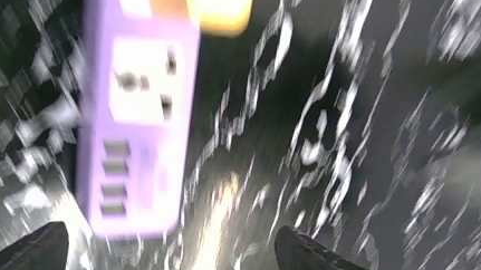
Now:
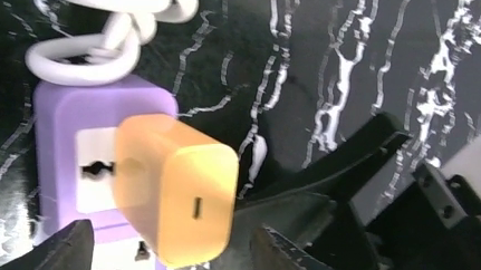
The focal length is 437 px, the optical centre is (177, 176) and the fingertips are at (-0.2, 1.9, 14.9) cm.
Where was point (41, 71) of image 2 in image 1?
out of view
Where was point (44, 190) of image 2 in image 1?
[89, 2]
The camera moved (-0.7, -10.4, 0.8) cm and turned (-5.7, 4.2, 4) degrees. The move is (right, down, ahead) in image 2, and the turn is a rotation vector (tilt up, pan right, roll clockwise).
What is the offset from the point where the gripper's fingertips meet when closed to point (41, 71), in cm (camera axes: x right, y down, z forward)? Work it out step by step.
Same point in image 1: out of view, so can't triangulate
Estimated depth ≈ 15.9 cm
Right of the camera = (x − centre x) × depth / focal length = (41 − 177) × 15.9 / 437 = -4.9 cm
Down from the camera = (y − centre y) × depth / focal length = (71 − 176) × 15.9 / 437 = -3.8 cm
Offset = (right, down, depth) − fingertips = (-4.9, -3.8, 15.9) − (-0.2, 1.9, 14.9) = (-4.7, -5.7, 1.0) cm
Is that point where the fingertips would close? no
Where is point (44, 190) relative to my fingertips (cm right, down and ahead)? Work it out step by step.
Same point in image 1: (89, 2)
Lens distortion: small
Corrected for the turn = (89, 2) rotated by (5.7, -4.2, -4) degrees = (36, -46)
Parallax in y = -46 − 190 = -236 px
Pixels from centre = -46 − 176 = -222 px
Depth = (focal length × move down − pixels from centre × move ahead) / parallax = (437 × (-10.4) − (-222) × 0.8) / (-236) = (-4544.8 − (-177.6)) / (-236) = -4367.2 / (-236) = 18.5 cm
Right of the camera = (x − centre x) × depth / focal length = (44 − 177) × 18.5 / 437 = -5.6 cm
Down from the camera = (y − centre y) × depth / focal length = (190 − 176) × 18.5 / 437 = 0.6 cm
Offset = (right, down, depth) − fingertips = (-5.6, 0.6, 18.5) − (-0.2, 1.9, 14.9) = (-5.4, -1.3, 3.6) cm
Is that point where the fingertips would close? no
